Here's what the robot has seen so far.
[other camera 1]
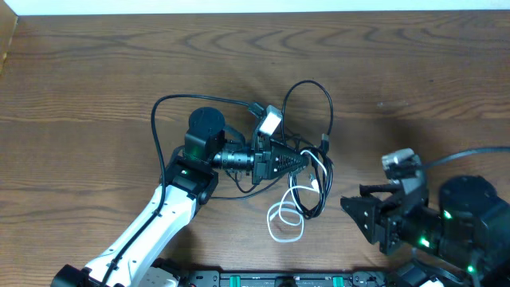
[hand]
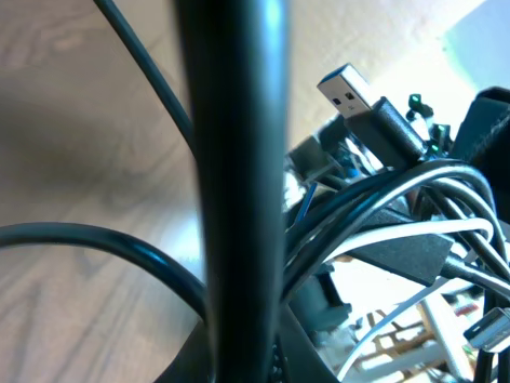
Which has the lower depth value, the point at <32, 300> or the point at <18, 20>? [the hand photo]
the point at <32, 300>
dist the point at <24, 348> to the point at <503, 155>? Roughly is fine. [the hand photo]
approximately 14 inches
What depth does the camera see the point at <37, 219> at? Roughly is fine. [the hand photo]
approximately 14 inches
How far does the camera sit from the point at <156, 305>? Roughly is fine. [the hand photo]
approximately 16 inches
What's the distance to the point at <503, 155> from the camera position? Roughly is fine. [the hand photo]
approximately 8 inches
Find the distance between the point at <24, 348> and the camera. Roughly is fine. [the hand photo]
approximately 11 inches
